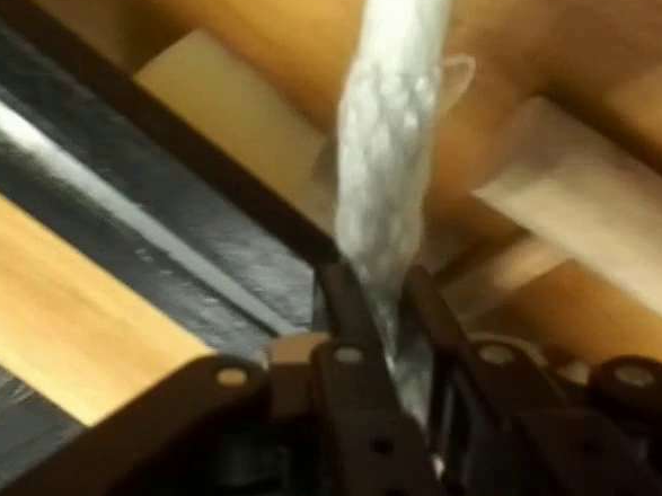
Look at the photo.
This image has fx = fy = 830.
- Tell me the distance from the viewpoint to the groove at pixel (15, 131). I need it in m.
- 0.214 m.
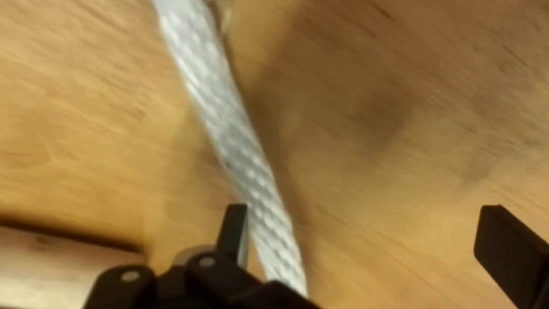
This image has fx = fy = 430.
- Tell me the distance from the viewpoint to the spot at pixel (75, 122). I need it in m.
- 0.162 m.
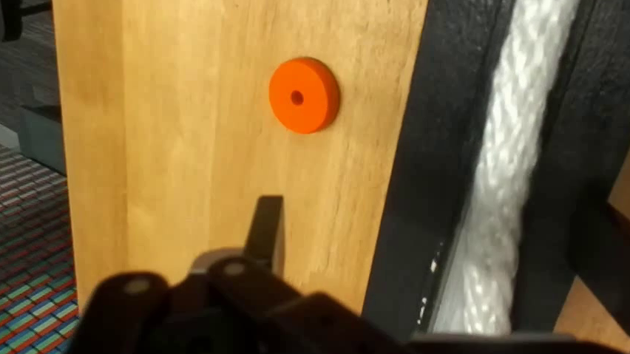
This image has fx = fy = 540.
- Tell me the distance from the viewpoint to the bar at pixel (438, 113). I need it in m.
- 0.180 m.
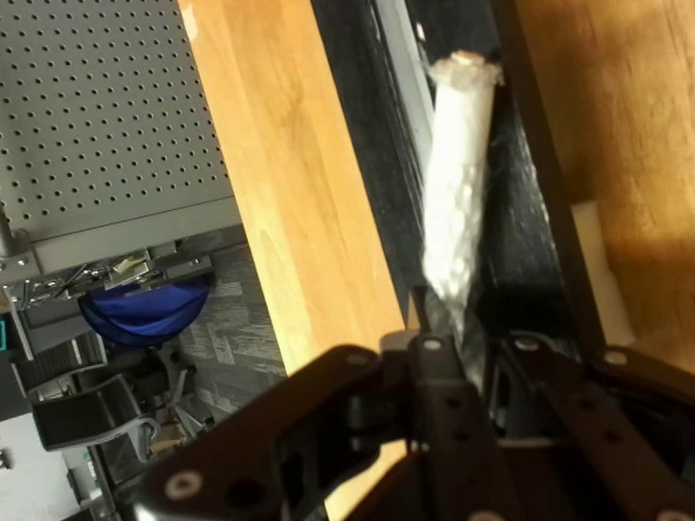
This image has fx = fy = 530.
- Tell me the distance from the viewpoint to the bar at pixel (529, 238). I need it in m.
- 0.150 m.
